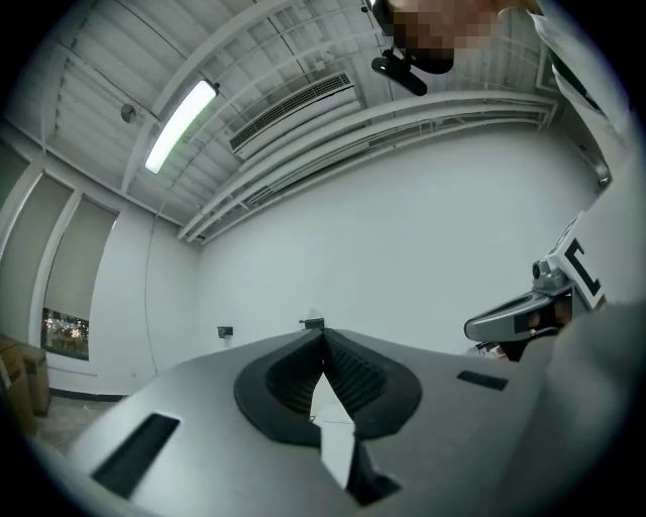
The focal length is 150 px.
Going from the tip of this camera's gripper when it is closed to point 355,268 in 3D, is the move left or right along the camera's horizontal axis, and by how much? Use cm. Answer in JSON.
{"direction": "right", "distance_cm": 25.6}

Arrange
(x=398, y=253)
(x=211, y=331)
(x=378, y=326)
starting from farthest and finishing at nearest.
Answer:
(x=211, y=331), (x=398, y=253), (x=378, y=326)

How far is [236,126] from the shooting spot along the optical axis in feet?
3.951

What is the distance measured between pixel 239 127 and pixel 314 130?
84.3 centimetres

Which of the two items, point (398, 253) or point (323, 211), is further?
point (323, 211)

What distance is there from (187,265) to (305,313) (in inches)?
95.96

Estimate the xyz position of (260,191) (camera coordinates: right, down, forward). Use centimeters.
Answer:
(-76.6, -81.6, 176.0)

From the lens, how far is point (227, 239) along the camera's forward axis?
6.937 ft

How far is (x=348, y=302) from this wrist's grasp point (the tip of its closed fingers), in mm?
1051

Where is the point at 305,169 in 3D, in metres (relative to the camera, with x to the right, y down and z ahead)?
(-0.186, -0.981, 1.576)

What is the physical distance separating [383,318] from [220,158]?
238.9 cm

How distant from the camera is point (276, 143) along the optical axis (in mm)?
1263

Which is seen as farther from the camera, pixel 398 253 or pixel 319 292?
pixel 319 292

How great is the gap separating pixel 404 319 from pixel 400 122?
1.698 m

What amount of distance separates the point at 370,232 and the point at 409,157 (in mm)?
974

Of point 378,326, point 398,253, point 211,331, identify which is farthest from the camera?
point 211,331

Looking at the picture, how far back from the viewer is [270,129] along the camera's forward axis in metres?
1.134

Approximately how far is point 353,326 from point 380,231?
0.762m

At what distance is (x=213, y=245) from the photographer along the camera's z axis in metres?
2.279

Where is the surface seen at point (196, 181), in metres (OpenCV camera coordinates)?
(-1.752, -1.047, 1.644)

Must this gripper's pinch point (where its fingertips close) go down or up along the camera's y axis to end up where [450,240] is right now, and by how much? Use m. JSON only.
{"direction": "up", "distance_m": 0.165}

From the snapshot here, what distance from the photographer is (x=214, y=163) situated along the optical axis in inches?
59.39

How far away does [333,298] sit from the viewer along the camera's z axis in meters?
1.158

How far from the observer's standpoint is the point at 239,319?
150.2 centimetres

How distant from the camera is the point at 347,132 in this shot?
1.261 meters

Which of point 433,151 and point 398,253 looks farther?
point 433,151

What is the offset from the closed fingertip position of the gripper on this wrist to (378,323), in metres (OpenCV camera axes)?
(0.379, 0.414, 0.856)
